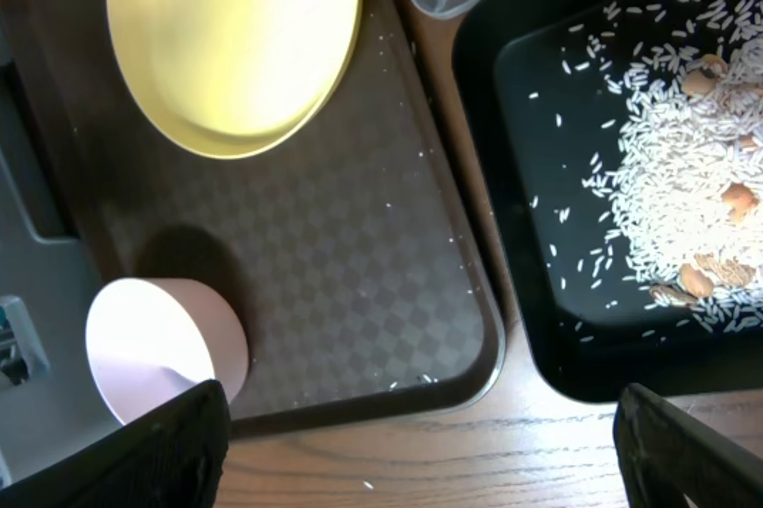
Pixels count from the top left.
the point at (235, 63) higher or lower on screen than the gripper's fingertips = higher
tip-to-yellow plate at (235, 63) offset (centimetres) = left: 11.6, up: 6.0, forward: 24.2
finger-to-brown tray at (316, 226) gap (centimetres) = 21.3
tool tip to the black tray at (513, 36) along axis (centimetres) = 17.9
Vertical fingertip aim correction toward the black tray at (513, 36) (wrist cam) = up
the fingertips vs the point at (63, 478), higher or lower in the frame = higher
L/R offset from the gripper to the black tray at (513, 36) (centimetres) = right: 4.7
